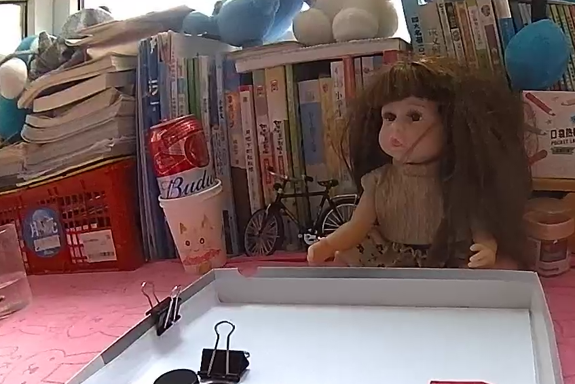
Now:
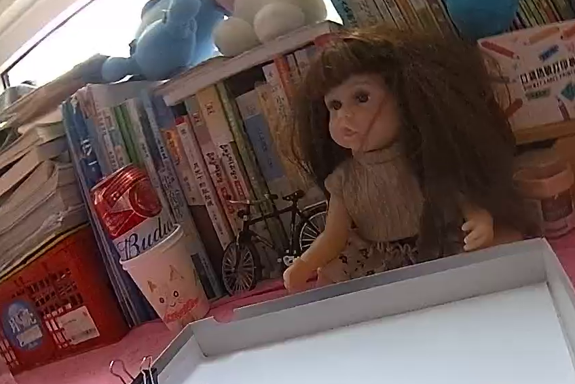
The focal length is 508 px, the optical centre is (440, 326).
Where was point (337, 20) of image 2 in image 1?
[406, 39]
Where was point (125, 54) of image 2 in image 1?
[208, 12]
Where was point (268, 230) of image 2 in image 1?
[296, 207]
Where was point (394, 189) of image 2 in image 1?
[420, 201]
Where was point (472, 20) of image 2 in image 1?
[524, 73]
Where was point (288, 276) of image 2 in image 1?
[312, 251]
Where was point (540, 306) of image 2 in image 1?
[518, 328]
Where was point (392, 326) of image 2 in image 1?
[392, 314]
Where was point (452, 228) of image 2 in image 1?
[461, 246]
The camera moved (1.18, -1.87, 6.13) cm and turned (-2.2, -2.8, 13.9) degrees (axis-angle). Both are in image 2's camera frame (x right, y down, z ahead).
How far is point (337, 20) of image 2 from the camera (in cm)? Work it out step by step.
Same point in image 1: (406, 39)
Lens distortion: too large to triangulate
Depth by eye: about 47.1 cm
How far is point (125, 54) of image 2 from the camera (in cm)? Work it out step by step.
Same point in image 1: (208, 12)
Lens distortion: too large to triangulate
Depth by eye: about 47.2 cm
